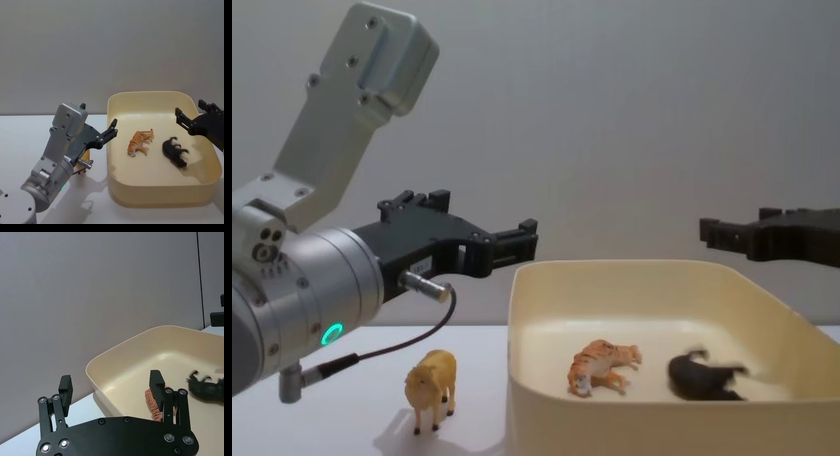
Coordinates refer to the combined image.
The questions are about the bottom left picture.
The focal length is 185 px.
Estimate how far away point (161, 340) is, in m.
0.457
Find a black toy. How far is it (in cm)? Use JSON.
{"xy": [215, 391], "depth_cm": 29.9}
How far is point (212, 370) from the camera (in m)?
0.370
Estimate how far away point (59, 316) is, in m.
0.341
